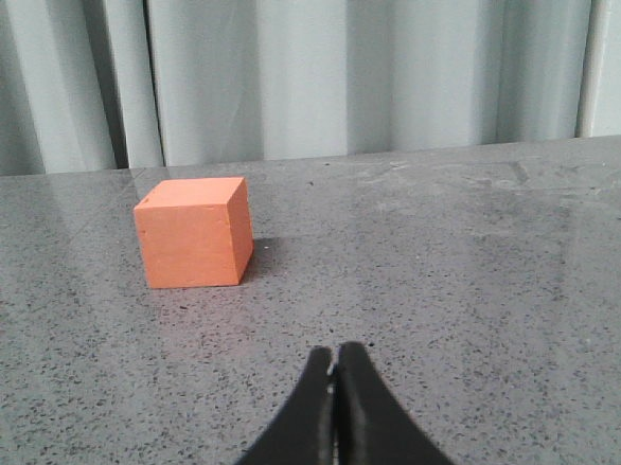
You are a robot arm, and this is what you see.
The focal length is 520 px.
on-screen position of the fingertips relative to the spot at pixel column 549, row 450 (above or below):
above
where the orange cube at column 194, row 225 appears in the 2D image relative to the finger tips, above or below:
above
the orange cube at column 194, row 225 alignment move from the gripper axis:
9.6 cm left, 3.7 cm down
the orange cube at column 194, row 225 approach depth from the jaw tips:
22.1 cm
